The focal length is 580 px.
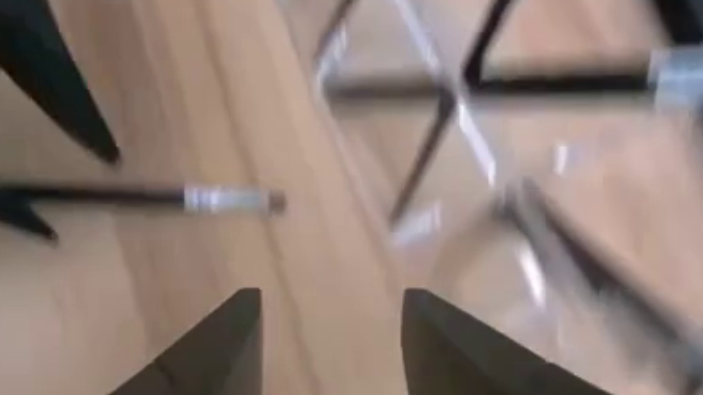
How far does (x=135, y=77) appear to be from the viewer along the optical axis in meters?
0.204

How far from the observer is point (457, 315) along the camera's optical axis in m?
0.094

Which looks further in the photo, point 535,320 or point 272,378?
point 535,320

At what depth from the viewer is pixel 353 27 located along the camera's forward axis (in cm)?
24.5

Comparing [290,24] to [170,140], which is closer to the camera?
[170,140]

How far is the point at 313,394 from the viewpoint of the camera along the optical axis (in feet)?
0.647

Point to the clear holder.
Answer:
(431, 95)

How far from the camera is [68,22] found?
201mm

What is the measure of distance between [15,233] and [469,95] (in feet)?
0.502

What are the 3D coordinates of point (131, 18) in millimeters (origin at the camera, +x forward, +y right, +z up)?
(210, -82, 67)

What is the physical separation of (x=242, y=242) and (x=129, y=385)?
0.140 metres

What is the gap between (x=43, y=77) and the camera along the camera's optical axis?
146 millimetres

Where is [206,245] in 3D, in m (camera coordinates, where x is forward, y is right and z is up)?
(0.198, -0.051, -0.017)

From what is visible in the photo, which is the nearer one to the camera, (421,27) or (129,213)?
(129,213)

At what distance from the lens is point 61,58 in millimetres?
147

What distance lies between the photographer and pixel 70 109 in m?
0.154

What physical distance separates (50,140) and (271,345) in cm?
10.3

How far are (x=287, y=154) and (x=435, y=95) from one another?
2.30 inches
